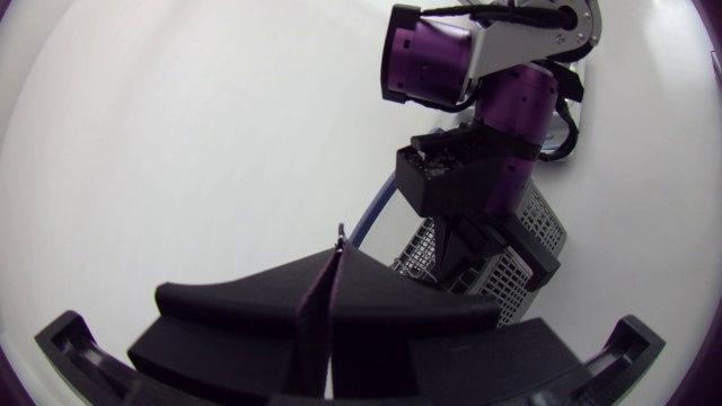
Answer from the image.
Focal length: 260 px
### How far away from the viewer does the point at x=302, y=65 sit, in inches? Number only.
30.1

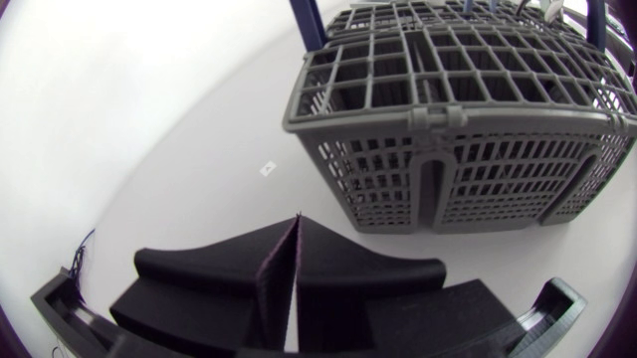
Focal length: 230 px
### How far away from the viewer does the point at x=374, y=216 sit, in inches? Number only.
5.8

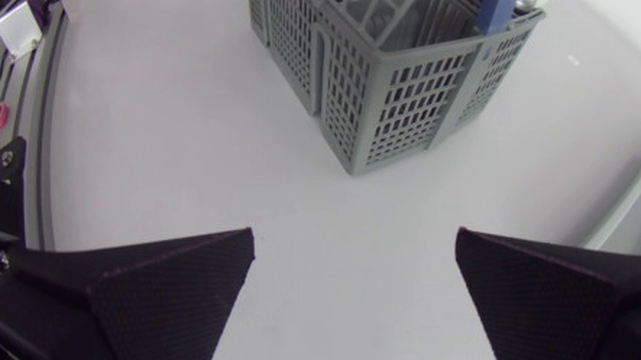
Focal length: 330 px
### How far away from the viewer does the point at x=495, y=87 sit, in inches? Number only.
8.8

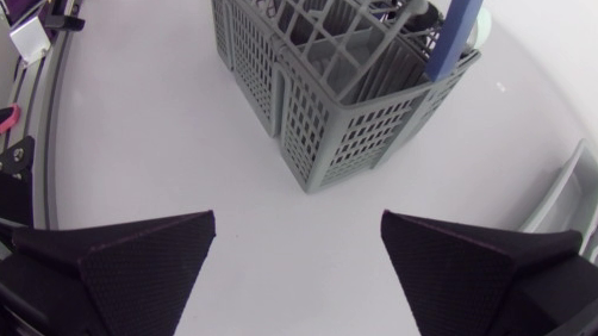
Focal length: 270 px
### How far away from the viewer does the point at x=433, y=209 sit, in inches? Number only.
9.1

